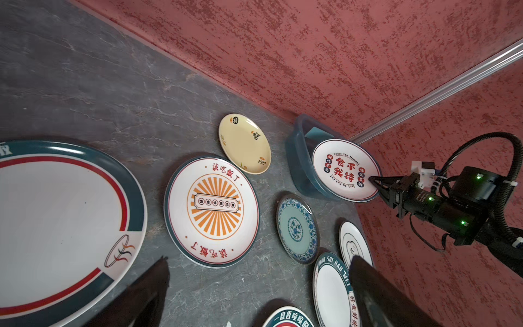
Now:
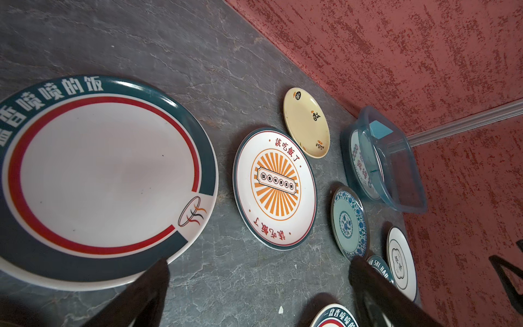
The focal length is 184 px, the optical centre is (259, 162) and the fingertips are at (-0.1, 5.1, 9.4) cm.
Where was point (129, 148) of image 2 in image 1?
[44, 202]
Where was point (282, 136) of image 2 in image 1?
[219, 160]
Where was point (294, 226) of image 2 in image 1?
[237, 242]
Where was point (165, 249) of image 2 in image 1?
[89, 292]
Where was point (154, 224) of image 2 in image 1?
[78, 271]
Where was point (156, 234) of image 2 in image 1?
[80, 280]
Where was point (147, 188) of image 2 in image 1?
[68, 237]
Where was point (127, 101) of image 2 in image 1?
[40, 159]
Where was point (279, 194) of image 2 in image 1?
[219, 215]
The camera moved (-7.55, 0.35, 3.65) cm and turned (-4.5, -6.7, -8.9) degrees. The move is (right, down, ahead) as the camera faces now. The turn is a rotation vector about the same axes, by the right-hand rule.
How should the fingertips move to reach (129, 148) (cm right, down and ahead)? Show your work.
Same point in image 1: (44, 202)
Lens distortion: small
Without the rotation = (44, 202) rotated by (4.5, 6.7, 8.9) degrees = (88, 155)
Shift in x = 88 - 129 = -41 px
Pixels from centre = 88 - 259 = -171 px
Depth = (focal length * move right - pixels from centre * move ahead) / shift = (184 * (-7.55) - (-171) * 3.65) / (-41) = (-1389.2 - (-624.15)) / (-41) = -765.05 / (-41) = 18.7 cm
Right of the camera ~ -13.3 cm
Down from the camera ~ -1.3 cm
Offset = (right, down, depth) - fingertips = (-13.3, -1.3, 18.7) - (-0.1, 5.1, 9.4) = (-13.2, -6.4, 9.3) cm
Between the fingers? no
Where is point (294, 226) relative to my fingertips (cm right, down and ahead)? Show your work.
Same point in image 1: (237, 242)
Lens distortion: small
Without the rotation = (237, 242) rotated by (4.5, 6.7, 8.9) degrees = (248, 222)
Shift in x = 248 - 294 = -46 px
Pixels from centre = 248 - 259 = -11 px
Depth = (focal length * move right - pixels from centre * move ahead) / shift = (184 * (-7.55) - (-11) * 3.65) / (-46) = (-1389.2 - (-40.15)) / (-46) = -1349.05 / (-46) = 29.3 cm
Right of the camera ~ 5.5 cm
Down from the camera ~ 9.5 cm
Offset = (right, down, depth) - fingertips = (5.5, 9.5, 29.3) - (-0.1, 5.1, 9.4) = (5.6, 4.4, 19.9) cm
Between the fingers? no
